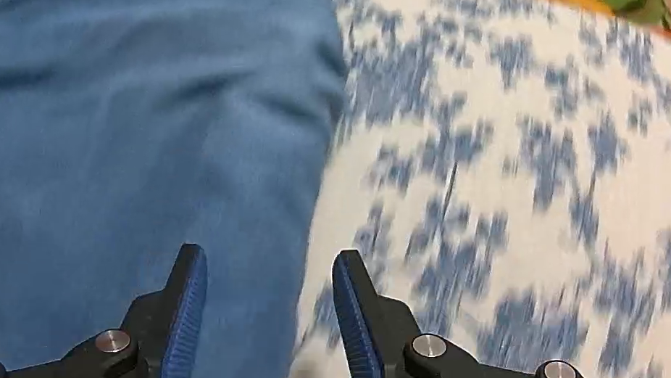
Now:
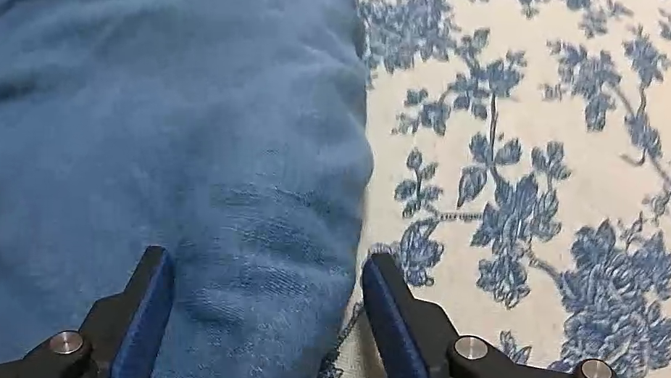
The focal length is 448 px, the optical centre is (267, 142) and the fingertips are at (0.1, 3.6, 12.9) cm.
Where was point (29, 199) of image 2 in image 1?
[27, 182]
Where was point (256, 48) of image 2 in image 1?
[245, 77]
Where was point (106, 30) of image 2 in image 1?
[112, 36]
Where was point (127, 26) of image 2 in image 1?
[132, 36]
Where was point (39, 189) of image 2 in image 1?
[37, 174]
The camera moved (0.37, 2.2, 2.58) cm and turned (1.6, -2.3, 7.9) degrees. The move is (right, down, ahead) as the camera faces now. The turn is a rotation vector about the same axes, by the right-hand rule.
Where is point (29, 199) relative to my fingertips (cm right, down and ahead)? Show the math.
In image 1: (27, 182)
Lens distortion: too large to triangulate
Depth by eye ~ 15.6 cm
Right of the camera ~ -9.3 cm
Down from the camera ~ 2.3 cm
From the fingertips = (right, down, depth) - fingertips = (-9.3, 2.3, 15.6) - (0.1, 3.6, 12.9) = (-9.4, -1.3, 2.7) cm
Is that point where the fingertips would close? no
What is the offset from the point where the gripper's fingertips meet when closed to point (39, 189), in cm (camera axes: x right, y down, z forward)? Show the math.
In image 1: (37, 174)
Lens distortion: too large to triangulate
Depth by eye ~ 15.8 cm
Right of the camera ~ -8.9 cm
Down from the camera ~ 1.9 cm
From the fingertips = (right, down, depth) - fingertips = (-8.9, 1.9, 15.8) - (0.1, 3.6, 12.9) = (-9.0, -1.7, 2.9) cm
Is that point where the fingertips would close? no
